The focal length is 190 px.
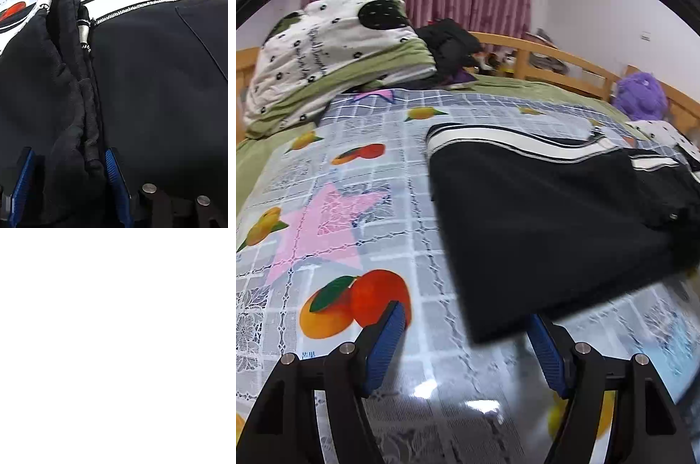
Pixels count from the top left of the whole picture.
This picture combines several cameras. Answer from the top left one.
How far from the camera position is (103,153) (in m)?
0.120

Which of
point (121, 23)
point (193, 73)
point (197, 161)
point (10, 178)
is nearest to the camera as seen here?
point (10, 178)

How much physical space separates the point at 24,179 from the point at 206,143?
11.1 centimetres

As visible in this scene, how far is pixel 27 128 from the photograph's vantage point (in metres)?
0.129

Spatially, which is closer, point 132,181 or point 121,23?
point 132,181

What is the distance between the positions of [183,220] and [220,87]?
0.097 meters

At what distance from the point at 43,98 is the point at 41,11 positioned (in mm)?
73

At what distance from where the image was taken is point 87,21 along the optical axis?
156 mm

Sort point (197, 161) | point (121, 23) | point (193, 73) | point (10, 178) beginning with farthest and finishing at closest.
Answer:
point (121, 23)
point (193, 73)
point (197, 161)
point (10, 178)

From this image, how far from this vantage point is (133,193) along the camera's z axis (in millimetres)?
80

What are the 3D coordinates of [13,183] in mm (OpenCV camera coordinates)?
(-45, 33, 75)

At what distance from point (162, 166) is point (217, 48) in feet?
0.340

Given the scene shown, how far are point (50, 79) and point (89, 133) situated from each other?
0.162ft

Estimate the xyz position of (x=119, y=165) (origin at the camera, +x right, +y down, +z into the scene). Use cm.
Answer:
(0.4, 2.8, 10.1)

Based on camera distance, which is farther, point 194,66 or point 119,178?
point 194,66

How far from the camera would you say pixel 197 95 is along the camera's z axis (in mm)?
126

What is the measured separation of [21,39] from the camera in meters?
0.132

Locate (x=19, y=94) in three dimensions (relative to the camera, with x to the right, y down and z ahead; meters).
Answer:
(-0.072, -0.015, 0.133)

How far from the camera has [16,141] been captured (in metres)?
0.127

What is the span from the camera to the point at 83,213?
101mm

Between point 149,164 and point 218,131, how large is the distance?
0.053m

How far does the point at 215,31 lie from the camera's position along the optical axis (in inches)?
5.50

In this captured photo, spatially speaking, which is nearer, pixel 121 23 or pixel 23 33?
pixel 23 33
